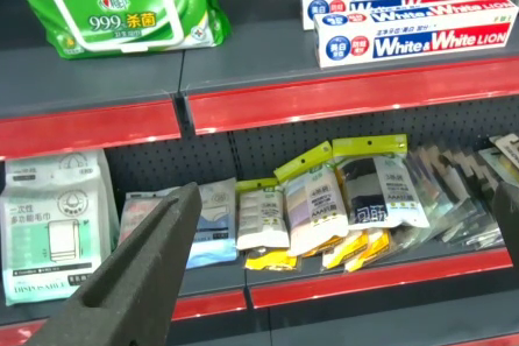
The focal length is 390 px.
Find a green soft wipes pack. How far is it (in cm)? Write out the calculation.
Pixel: (96, 28)
Edges: (47, 29), (229, 29)
Apparent span = 229 − 47 = 182 px
Real span ≈ 19.5 cm
Distance = focal length × real span / apparent span = 390 × 19.5 / 182 = 41.8 cm
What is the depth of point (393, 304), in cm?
106.8
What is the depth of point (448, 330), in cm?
101.9
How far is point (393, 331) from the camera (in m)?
1.025
